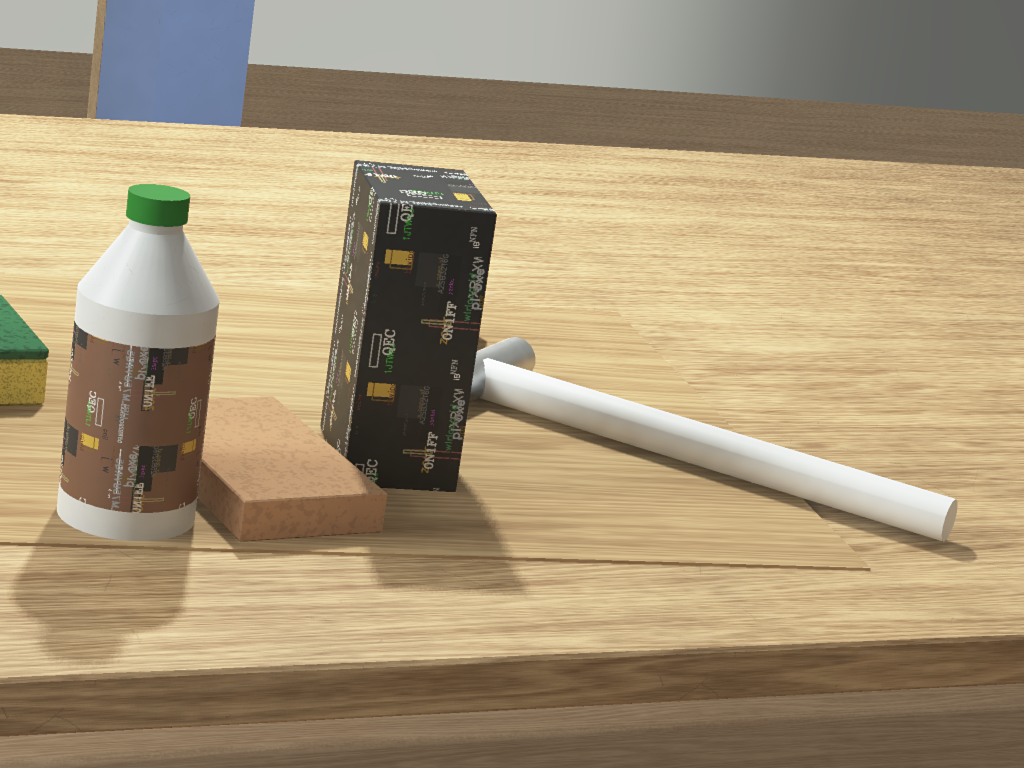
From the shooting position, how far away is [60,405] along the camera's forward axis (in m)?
1.35

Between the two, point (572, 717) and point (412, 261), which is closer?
point (412, 261)

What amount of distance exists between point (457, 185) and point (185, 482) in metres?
0.24

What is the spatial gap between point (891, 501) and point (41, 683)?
1.722ft

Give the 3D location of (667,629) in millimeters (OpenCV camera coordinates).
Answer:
(76, 120, 1178)

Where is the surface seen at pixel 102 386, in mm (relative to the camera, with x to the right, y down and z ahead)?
(-198, 1, 1158)

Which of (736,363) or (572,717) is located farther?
(572,717)

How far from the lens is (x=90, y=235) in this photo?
1.69 m

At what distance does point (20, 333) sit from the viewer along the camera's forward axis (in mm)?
1353

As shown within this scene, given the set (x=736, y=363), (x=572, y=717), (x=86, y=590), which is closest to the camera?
(x=86, y=590)

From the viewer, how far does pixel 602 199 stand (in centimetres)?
202.6

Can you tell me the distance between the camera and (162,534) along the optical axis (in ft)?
3.89

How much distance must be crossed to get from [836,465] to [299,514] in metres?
0.33

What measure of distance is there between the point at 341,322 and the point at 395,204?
109 mm

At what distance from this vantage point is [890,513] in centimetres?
134.7

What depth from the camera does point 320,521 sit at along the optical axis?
1.22 meters

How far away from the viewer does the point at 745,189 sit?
2144 millimetres

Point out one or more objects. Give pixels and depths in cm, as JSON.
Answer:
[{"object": "bottle", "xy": [139, 378], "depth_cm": 115.4}, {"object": "box", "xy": [280, 476], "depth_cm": 123.1}]
